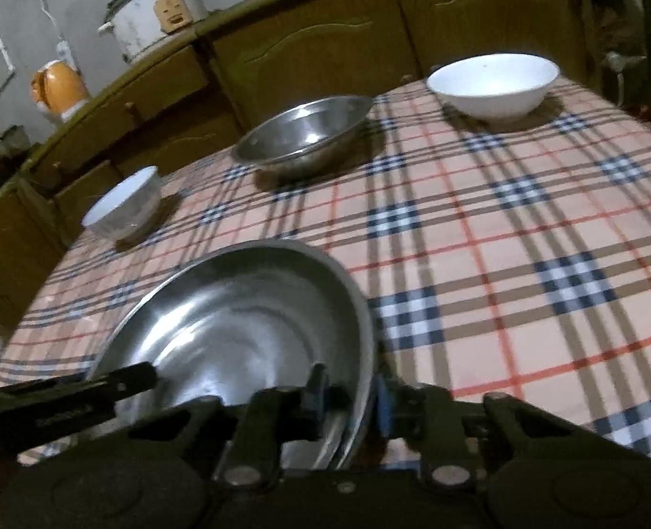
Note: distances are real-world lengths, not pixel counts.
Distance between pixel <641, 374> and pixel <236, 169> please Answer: About 489 mm, straight-line.
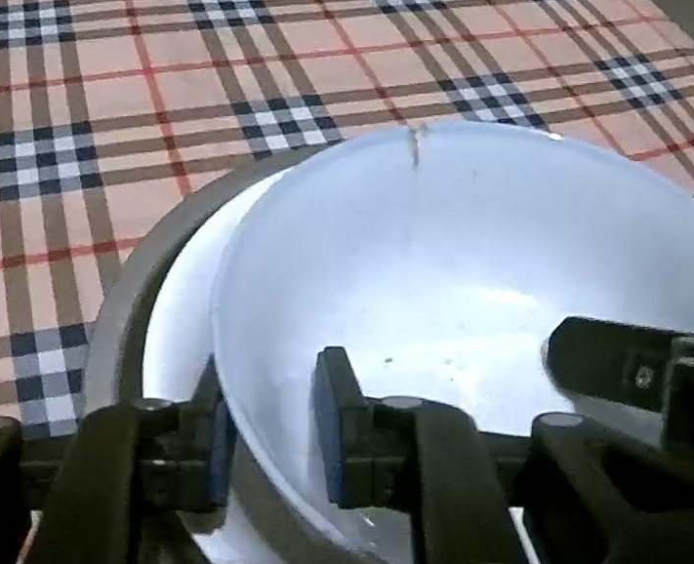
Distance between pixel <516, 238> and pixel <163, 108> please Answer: About 166 mm, straight-line.
